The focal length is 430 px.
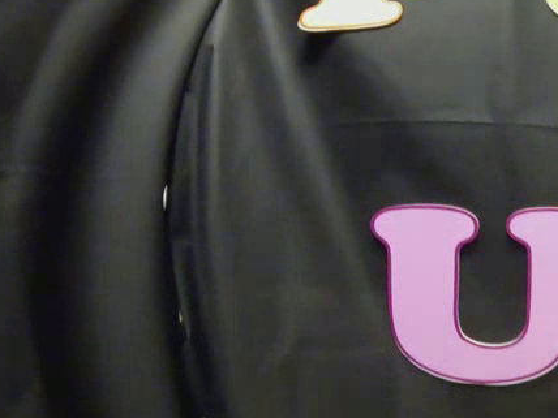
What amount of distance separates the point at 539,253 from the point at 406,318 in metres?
0.196

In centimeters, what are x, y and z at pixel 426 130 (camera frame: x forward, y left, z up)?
(49.7, -18.0, 11.5)

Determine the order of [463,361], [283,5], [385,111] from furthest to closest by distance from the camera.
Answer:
[283,5] > [385,111] > [463,361]

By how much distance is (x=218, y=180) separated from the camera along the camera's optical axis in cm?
53.6

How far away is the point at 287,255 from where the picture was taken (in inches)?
21.27

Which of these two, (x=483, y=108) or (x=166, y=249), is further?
(x=166, y=249)

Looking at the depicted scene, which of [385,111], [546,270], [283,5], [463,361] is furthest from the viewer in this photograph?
[283,5]

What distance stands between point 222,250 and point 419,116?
1.025 ft

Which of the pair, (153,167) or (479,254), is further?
(153,167)

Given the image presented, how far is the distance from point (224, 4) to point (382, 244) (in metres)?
0.486

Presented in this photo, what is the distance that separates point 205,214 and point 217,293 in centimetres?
11.1

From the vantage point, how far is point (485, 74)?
46.5 cm

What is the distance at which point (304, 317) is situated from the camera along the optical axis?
20.65 inches

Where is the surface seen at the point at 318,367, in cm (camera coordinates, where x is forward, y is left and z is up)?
(50.9, -3.8, -23.0)

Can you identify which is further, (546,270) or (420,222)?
(420,222)

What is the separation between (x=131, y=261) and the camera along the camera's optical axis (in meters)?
0.489

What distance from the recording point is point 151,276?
1.662 ft

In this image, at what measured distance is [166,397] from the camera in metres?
0.479

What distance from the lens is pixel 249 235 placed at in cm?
53.9

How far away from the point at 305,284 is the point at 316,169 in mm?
170

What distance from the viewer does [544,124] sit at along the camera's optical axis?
427 millimetres

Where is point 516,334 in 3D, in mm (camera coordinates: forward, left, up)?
(432, -285, -180)

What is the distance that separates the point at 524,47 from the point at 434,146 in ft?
0.653
